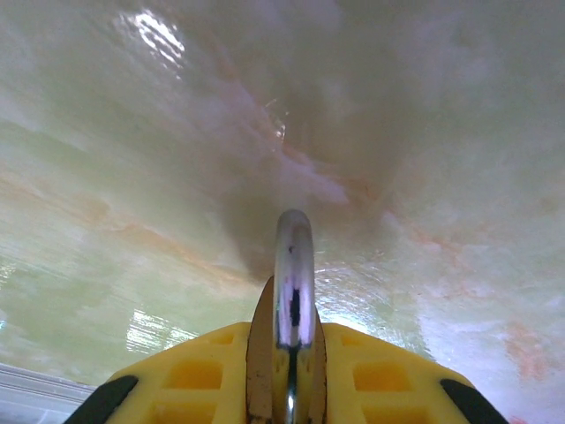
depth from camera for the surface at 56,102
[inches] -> 2.3 in
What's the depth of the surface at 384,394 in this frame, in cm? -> 5.8 cm
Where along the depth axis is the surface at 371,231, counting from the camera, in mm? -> 80 mm
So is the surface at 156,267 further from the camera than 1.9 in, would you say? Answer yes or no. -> yes
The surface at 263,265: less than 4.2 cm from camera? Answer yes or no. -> no
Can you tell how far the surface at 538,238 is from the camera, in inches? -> 3.1 in
